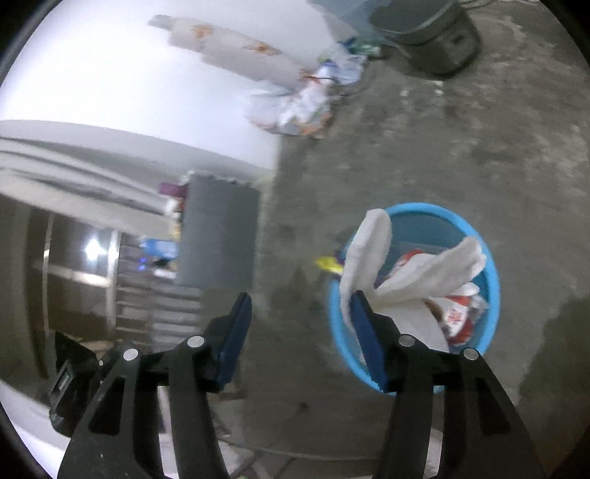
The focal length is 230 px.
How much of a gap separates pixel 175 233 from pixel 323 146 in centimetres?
82.5

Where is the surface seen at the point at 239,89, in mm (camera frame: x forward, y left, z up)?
(1131, 382, 955)

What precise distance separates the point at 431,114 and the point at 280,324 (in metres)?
0.995

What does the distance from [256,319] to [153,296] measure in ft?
5.321

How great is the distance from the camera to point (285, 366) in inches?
35.10

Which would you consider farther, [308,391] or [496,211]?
[308,391]

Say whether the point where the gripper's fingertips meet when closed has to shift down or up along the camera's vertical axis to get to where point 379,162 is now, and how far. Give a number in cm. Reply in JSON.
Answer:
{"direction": "up", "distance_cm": 30.1}

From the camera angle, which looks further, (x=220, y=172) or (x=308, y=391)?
(x=220, y=172)

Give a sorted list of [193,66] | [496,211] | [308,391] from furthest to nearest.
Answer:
[193,66] → [308,391] → [496,211]

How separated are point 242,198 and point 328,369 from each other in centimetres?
97.5

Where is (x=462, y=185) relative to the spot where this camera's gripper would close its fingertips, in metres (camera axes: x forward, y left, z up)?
(0.322, -0.398, 0.183)

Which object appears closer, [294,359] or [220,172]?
[294,359]

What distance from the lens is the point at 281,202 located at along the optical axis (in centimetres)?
112.5

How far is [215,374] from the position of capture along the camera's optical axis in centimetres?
6.6

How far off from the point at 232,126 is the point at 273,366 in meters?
1.279

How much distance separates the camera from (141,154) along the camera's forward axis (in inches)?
39.86

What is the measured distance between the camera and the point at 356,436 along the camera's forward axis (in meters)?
0.528

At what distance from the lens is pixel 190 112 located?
969 mm

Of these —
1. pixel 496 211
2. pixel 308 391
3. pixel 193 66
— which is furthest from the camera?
pixel 193 66

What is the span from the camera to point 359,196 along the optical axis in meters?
0.728

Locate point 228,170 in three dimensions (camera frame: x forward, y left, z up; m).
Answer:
(1.247, 0.431, 0.440)

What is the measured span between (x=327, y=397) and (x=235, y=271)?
753 mm

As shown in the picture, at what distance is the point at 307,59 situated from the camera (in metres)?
0.948

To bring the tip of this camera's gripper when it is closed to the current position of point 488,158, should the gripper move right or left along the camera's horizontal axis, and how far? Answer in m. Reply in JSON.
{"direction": "right", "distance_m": 0.458}

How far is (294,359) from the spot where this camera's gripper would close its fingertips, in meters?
0.848

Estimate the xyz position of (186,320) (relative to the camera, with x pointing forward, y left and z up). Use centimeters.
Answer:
(223.5, 129.8, -85.9)

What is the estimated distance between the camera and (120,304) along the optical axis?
1792 millimetres
